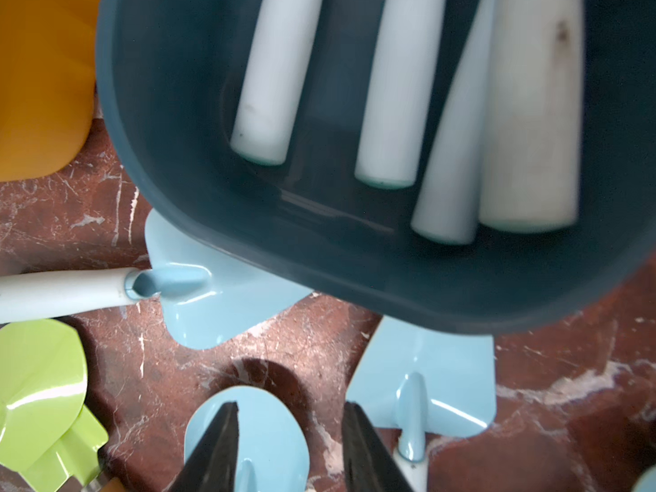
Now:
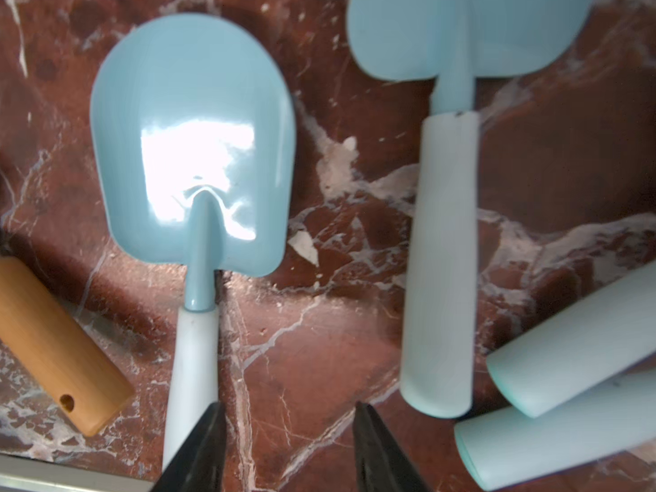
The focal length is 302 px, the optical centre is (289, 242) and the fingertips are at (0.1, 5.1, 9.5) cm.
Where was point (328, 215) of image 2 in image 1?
[330, 482]
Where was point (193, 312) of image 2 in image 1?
out of view
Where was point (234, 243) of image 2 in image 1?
out of view
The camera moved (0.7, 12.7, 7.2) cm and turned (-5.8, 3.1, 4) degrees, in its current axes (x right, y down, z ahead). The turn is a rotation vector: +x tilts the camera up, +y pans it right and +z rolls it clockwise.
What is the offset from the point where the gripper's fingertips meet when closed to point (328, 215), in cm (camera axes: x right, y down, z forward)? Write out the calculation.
Same point in image 1: (330, 482)
Lens distortion: small, but non-square pixels can throw off triangulation
Estimated depth ≈ 12.8 cm
Right of the camera ≈ 1.7 cm
Down from the camera ≈ -1.0 cm
Offset = (right, down, depth) − fingertips = (1.7, -1.0, 12.8) − (0.1, 5.1, 9.5) = (1.6, -6.1, 3.3) cm
Would the fingertips close on that exact spot? no
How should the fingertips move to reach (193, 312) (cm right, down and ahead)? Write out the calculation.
Same point in image 1: out of view, so can't triangulate
Estimated depth ≈ 12.7 cm
Right of the camera ≈ -4.0 cm
Down from the camera ≈ 2.7 cm
Offset = (right, down, depth) − fingertips = (-4.0, 2.7, 12.7) − (0.1, 5.1, 9.5) = (-4.1, -2.4, 3.2) cm
Would the fingertips close on that exact spot? no
